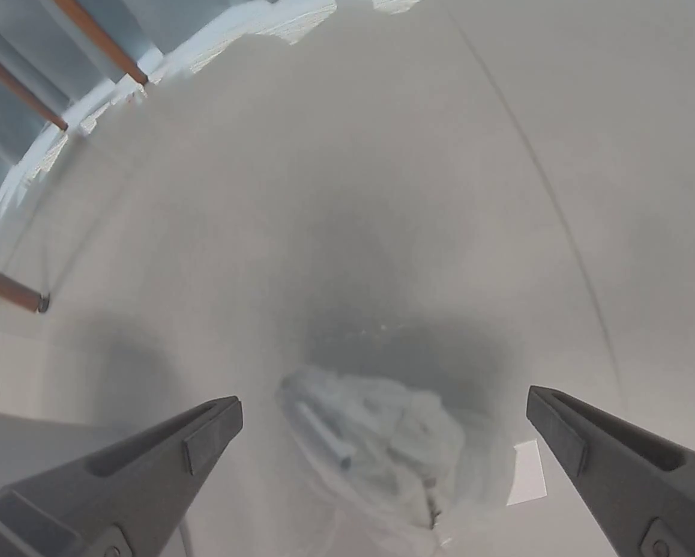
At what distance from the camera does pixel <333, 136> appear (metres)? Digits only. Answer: 0.252
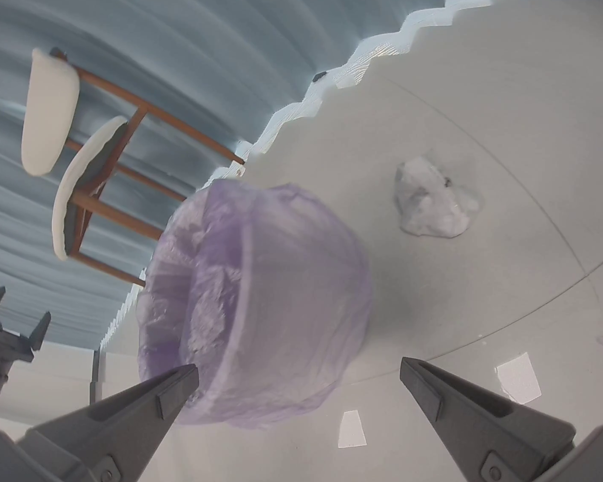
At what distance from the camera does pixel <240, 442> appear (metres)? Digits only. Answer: 0.348
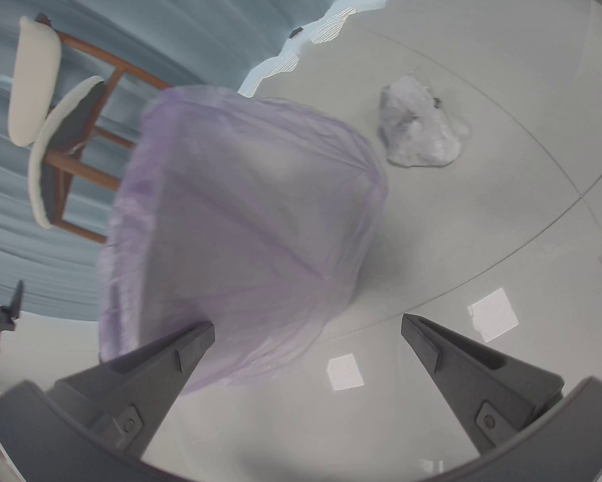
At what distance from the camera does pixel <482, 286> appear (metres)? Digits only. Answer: 0.175
